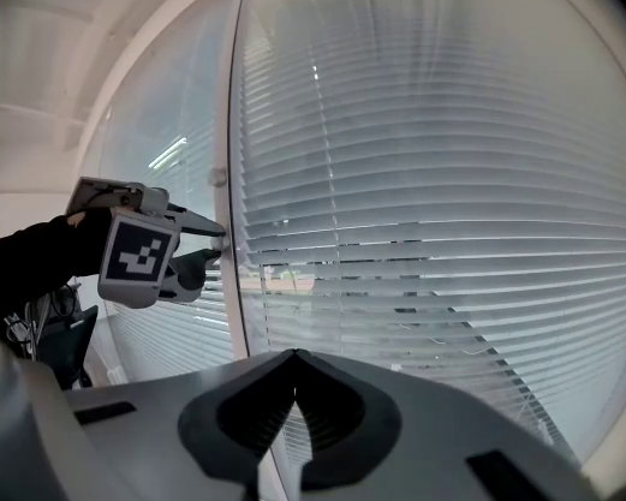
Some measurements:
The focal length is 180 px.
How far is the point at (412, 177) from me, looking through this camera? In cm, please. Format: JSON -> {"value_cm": 20.1}
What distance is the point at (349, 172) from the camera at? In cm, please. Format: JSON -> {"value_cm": 22.7}
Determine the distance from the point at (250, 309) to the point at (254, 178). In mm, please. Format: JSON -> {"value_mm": 211}
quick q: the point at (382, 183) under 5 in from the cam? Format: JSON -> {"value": false}
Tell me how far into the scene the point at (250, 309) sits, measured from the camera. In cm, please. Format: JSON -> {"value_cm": 27.3}
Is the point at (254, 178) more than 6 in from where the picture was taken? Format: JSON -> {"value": true}
